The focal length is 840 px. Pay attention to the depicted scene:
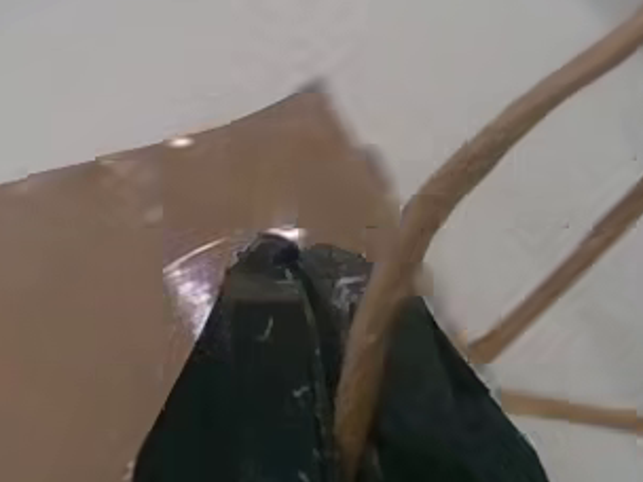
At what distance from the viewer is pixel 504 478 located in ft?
0.204

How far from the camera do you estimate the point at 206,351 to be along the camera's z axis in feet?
0.229

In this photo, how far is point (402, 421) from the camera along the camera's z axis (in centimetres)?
6.3

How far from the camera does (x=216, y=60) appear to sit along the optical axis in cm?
31.8

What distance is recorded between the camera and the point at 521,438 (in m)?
0.067

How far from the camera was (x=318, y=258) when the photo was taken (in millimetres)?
85

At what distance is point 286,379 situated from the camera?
0.065 metres

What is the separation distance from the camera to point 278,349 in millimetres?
68
